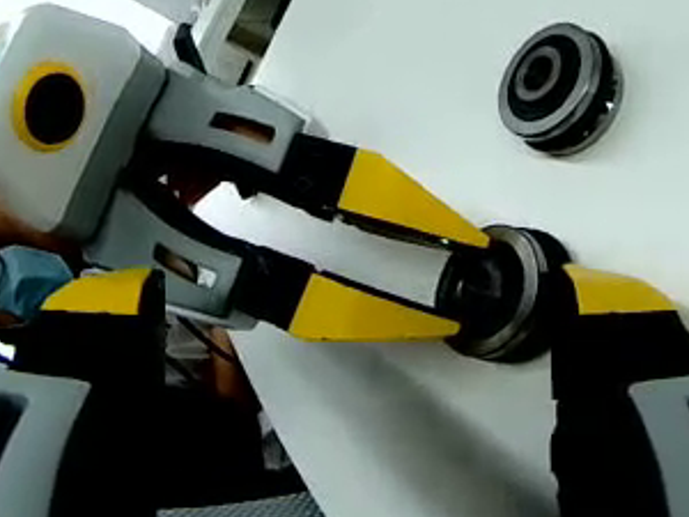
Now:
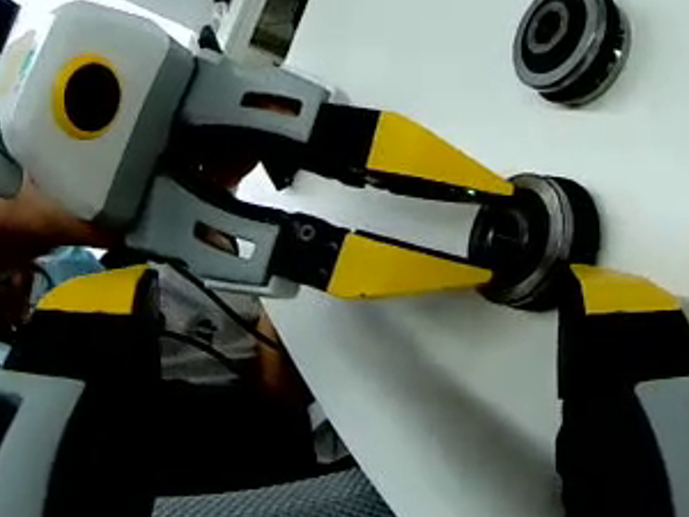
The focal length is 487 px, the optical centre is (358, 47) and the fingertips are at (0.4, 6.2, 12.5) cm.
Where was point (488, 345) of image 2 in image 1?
[453, 387]
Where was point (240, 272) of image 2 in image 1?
[198, 300]
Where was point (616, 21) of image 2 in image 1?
[610, 72]
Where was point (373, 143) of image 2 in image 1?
[346, 181]
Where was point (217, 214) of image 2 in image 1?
[178, 238]
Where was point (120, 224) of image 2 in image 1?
[78, 237]
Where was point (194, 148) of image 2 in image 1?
[159, 163]
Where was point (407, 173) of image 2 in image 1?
[379, 216]
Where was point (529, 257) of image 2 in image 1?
[501, 311]
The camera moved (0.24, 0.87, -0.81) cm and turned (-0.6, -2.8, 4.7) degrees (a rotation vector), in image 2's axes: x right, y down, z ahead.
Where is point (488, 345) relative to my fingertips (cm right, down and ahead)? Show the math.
Same point in image 1: (453, 387)
Lens distortion: too large to triangulate
Depth by eye ≈ 14.1 cm
Right of the camera ≈ 4.5 cm
Down from the camera ≈ 10.3 cm
Offset = (right, down, depth) - fingertips = (4.5, 10.3, 14.1) - (0.4, 6.2, 12.5) = (4.1, 4.1, 1.6) cm
Between the fingers? no
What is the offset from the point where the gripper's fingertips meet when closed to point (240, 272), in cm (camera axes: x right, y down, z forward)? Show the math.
Same point in image 1: (198, 300)
Lens distortion: too large to triangulate
Depth by eye ≈ 14.3 cm
Right of the camera ≈ -3.8 cm
Down from the camera ≈ 7.3 cm
Offset = (right, down, depth) - fingertips = (-3.8, 7.3, 14.3) - (0.4, 6.2, 12.5) = (-4.2, 1.1, 1.8) cm
Between the fingers? no
